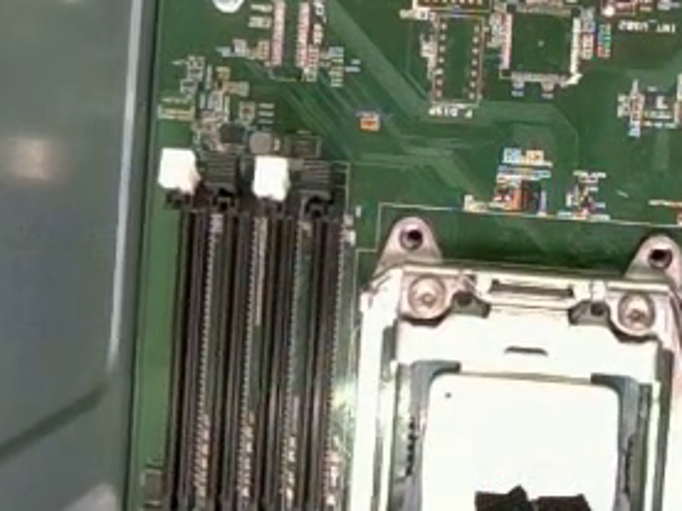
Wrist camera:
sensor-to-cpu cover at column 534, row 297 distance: 8.4 inches
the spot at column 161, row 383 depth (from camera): 9.4 inches
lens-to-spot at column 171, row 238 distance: 9.2 inches
